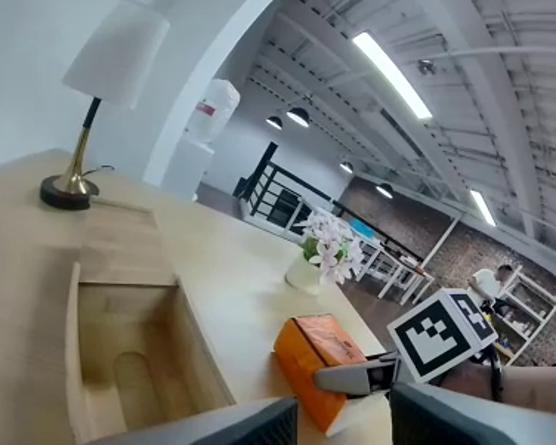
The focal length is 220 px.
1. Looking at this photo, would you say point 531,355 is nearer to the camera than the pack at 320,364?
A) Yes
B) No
B)
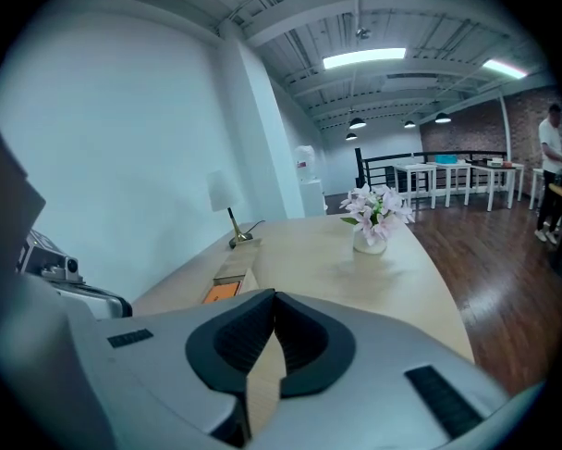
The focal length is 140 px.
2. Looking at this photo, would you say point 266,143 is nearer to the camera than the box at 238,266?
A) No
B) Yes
A)
